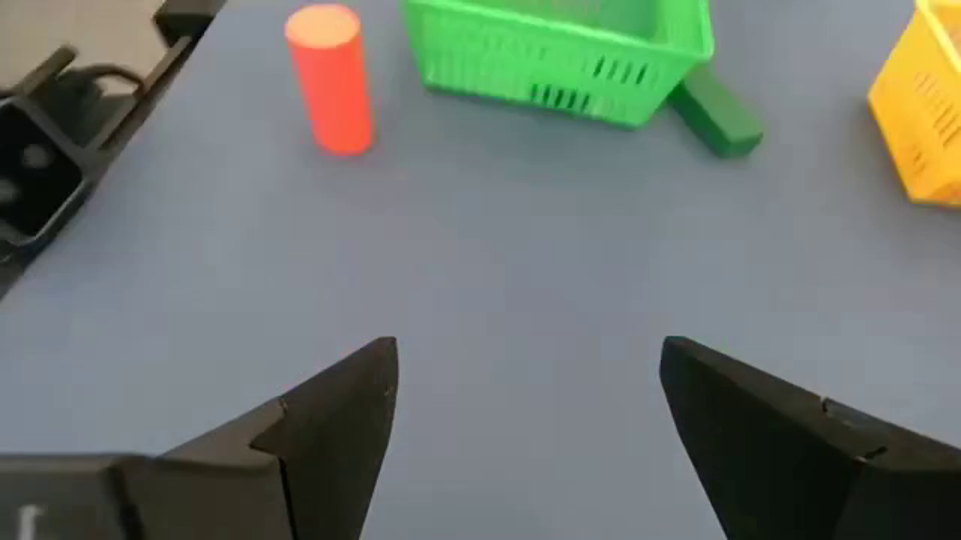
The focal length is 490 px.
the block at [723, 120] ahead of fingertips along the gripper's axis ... 7 inches
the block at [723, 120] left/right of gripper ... Right
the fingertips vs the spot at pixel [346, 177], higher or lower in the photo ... Lower
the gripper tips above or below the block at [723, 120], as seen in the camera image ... Below
